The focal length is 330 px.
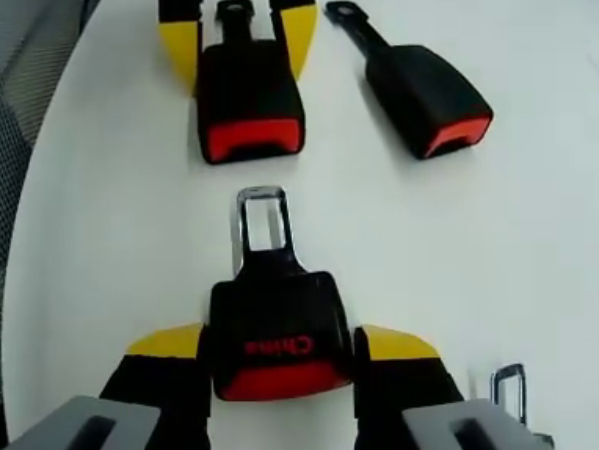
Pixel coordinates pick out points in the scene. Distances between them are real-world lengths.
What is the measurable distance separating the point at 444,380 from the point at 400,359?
0.016 metres

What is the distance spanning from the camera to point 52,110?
0.549 feet

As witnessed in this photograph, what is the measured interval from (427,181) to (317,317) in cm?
10.3

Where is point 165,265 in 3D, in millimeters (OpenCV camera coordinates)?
(-59, 19, 139)

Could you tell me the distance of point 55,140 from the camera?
159 mm

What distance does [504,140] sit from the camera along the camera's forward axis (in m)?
0.197

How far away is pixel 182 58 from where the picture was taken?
0.496 ft

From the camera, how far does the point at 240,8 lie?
20.4 centimetres

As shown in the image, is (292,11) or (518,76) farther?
(518,76)

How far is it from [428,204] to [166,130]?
5.83 inches

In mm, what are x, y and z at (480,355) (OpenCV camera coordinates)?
(89, 65, 137)

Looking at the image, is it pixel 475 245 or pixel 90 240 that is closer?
pixel 90 240

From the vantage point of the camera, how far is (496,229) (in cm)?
16.6

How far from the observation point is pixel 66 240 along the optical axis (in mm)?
136

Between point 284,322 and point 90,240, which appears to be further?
point 90,240

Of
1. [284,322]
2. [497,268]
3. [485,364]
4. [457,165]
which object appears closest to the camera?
[284,322]

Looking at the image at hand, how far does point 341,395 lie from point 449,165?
5.39 inches

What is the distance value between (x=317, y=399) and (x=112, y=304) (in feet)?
0.318

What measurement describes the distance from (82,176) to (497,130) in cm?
26.7

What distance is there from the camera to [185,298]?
0.135 m

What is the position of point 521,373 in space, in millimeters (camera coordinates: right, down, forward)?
(113, 78, 129)

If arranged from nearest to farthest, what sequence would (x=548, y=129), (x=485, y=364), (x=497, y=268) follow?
(x=485, y=364) < (x=497, y=268) < (x=548, y=129)

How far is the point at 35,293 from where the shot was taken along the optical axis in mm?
122
